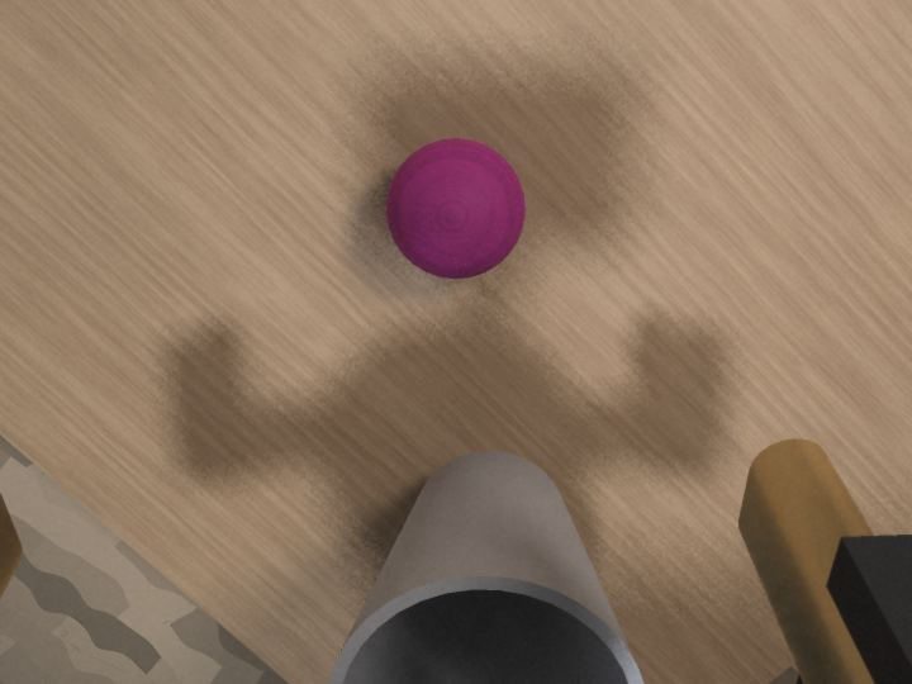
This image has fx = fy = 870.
Operator: How much left-right adjustment before the fingers are lined up with the ball, in inches?
Robot: Right: 0.6 inches.
Operator: Please estimate the fingertips' distance from the cup. [inches]
Robot: 2.5 inches.
Operator: Lateral offset direction of the point at (67, 455) relative to the TCP: left or right?
Robot: Left.
Operator: How far apart are the jaw tips and the point at (443, 274), in inches?
Robot: 4.1 inches.
Operator: how far forward must the claw go to be level with the ball
[inches]
Robot: 3.9 inches.
Operator: How far does the hand have to reach forward to get level with the point at (67, 455), in inches?
Robot: 4.6 inches.
Operator: Where does the point at (864, 104) sit, left or right, with respect to the gripper?
Robot: Right.
